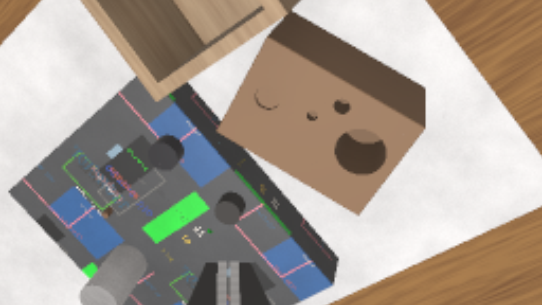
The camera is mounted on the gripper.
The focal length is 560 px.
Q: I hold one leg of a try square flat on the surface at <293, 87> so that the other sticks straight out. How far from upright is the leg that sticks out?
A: 0 degrees
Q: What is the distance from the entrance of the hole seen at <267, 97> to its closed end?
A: 3 millimetres
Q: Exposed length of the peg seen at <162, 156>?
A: 12 millimetres
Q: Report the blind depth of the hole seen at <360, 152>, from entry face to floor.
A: 41 millimetres
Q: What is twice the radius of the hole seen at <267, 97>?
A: 14 millimetres
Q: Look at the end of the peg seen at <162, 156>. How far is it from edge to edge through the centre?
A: 21 millimetres
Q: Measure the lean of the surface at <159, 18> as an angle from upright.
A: 0 degrees
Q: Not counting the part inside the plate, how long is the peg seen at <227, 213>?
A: 12 millimetres
